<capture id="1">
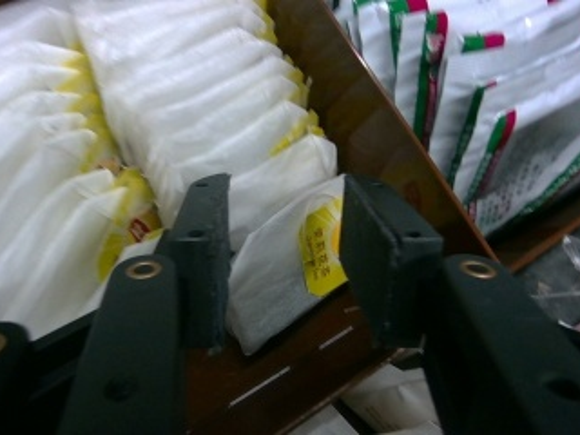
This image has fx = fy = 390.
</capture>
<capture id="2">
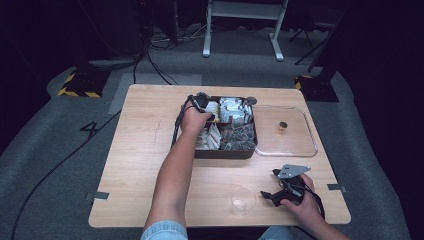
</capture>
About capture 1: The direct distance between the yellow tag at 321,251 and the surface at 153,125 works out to 5.8 cm.
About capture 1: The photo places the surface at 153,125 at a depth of 10.0 cm.
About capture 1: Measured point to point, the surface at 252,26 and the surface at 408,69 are 5.0 cm apart.
